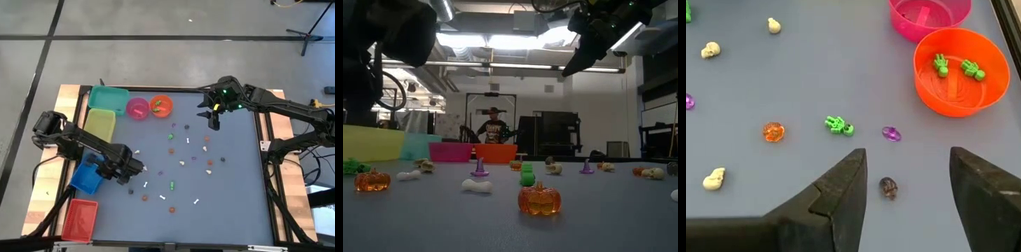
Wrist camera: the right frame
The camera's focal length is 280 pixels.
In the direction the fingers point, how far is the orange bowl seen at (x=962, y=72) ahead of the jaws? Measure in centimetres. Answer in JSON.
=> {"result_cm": 28.1}
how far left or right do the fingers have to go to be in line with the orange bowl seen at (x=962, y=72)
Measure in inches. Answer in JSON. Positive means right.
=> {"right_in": 3.9}
